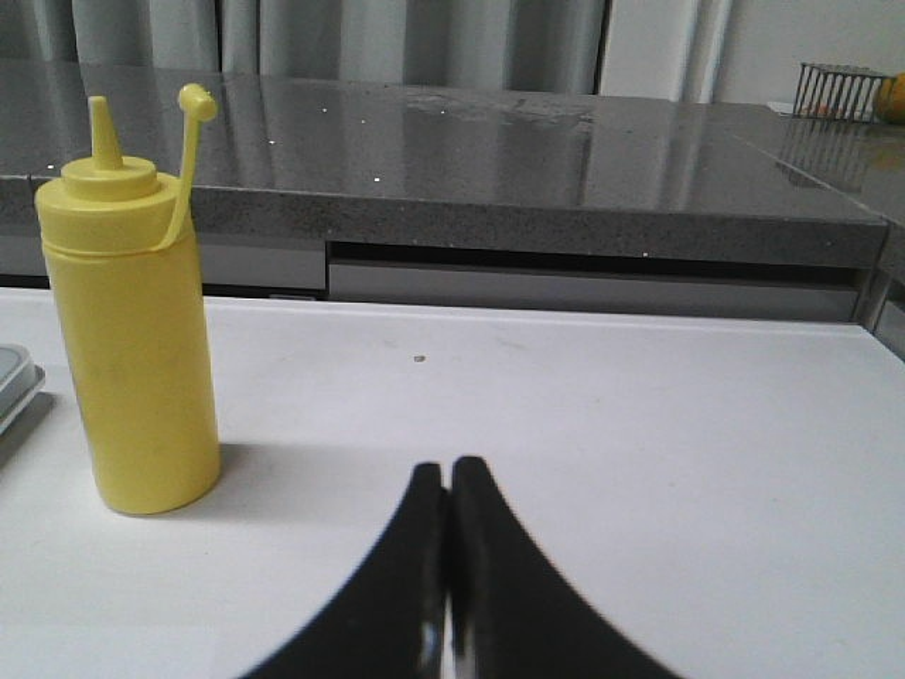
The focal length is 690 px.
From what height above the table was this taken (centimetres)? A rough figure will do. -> 26 cm
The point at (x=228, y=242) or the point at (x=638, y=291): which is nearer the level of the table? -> the point at (x=638, y=291)
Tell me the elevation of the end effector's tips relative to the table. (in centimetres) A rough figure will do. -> 18 cm
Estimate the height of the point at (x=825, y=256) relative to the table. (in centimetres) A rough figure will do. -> 7 cm
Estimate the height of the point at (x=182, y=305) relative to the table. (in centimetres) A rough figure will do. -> 11 cm
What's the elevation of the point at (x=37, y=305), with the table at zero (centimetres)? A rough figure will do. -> 0 cm
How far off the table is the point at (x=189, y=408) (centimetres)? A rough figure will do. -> 6 cm
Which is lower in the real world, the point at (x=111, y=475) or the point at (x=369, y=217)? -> the point at (x=111, y=475)
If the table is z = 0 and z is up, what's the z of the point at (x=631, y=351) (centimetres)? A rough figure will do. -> 0 cm
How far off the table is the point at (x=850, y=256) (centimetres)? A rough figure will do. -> 7 cm
